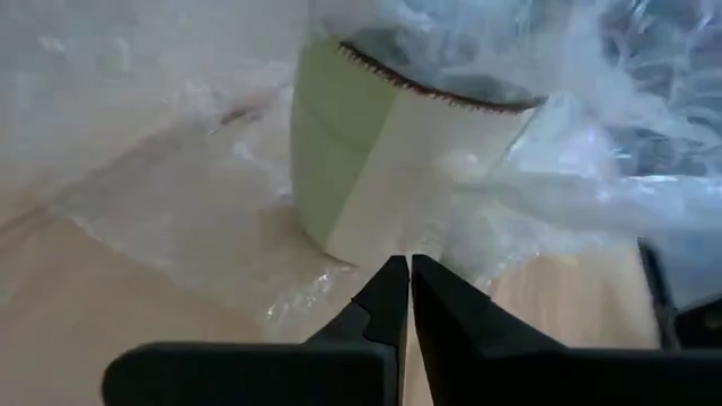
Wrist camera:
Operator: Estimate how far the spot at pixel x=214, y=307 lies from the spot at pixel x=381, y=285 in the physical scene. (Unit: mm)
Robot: Roughly 104 millimetres.
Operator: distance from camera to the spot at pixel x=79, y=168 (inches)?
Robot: Roughly 6.9 inches.
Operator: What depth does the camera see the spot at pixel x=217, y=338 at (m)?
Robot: Roughly 0.148 metres.
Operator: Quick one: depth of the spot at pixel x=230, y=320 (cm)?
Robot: Roughly 15.4 centimetres.
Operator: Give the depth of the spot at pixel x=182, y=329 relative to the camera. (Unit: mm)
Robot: Roughly 145 millimetres.
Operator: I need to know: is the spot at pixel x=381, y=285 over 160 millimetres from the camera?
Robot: No.
